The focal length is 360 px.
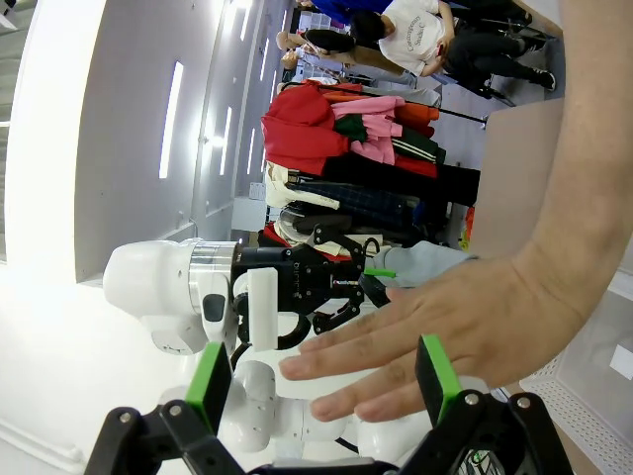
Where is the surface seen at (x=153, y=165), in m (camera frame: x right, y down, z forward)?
(-1.400, -0.663, 2.779)

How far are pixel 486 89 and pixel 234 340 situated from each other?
230.7cm

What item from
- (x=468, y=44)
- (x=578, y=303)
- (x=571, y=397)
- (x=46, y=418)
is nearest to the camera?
(x=578, y=303)

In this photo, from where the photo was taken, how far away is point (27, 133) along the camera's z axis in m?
1.536

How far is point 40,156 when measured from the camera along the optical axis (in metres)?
1.582

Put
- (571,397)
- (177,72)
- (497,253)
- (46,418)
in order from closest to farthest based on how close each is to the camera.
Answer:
(571,397) < (497,253) < (46,418) < (177,72)

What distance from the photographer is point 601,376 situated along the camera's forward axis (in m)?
0.387

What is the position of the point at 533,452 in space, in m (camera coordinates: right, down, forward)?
(0.056, 0.054, 0.070)

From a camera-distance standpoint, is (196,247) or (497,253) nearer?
(196,247)

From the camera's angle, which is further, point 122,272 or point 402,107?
point 402,107

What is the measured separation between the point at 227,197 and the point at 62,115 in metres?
4.103

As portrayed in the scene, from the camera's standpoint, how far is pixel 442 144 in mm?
3199

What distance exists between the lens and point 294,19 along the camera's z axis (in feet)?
16.499

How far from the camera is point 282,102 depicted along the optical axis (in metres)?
1.784

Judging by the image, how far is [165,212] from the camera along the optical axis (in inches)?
126.76

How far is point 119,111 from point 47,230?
910 mm

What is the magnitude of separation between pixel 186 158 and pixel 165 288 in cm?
362.1

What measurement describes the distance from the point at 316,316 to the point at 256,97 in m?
6.112

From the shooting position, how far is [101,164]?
1.925 metres

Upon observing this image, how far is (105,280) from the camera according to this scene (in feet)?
1.249

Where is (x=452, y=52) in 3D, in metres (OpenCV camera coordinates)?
(0.756, -1.076, 1.724)

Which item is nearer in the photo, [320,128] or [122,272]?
[122,272]

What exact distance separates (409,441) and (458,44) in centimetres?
190.8
